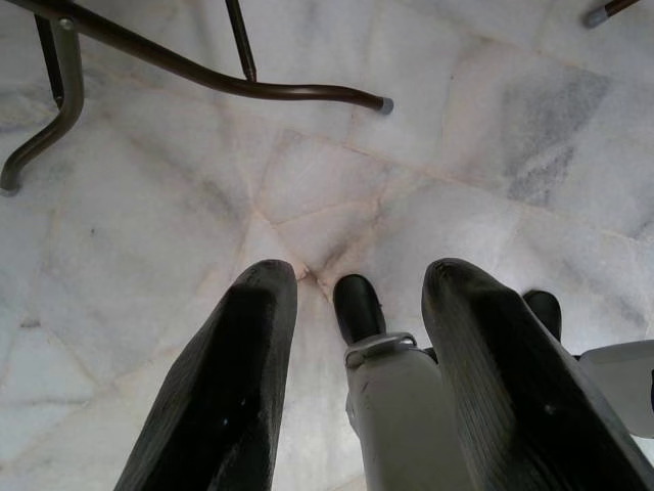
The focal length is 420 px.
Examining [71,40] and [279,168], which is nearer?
[71,40]

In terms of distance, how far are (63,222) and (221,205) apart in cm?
26.3

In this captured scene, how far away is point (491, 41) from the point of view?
703mm

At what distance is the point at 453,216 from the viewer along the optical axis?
68.4 centimetres

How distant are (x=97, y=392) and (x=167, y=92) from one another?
1.651ft

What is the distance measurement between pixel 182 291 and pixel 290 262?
183mm

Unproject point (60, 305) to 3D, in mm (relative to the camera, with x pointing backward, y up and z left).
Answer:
(-680, -96, 441)

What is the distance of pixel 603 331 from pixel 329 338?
0.442 meters

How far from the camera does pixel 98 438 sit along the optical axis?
2.207ft

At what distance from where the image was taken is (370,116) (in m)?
0.693

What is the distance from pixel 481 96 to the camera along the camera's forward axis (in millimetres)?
696

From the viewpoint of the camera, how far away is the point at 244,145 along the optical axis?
690 millimetres

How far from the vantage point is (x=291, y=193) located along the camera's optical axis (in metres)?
0.686

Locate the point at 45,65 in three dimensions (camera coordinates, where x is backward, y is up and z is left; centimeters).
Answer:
(-70.0, 30.4, 48.1)

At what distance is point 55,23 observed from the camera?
341 mm

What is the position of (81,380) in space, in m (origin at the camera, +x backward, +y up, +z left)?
(-0.675, -0.216, 0.405)

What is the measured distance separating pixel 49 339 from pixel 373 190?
0.580m

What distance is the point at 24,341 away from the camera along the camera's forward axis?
0.677 metres

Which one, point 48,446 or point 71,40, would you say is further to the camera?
point 48,446

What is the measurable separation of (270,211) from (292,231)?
50 millimetres

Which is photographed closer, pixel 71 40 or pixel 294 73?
pixel 71 40
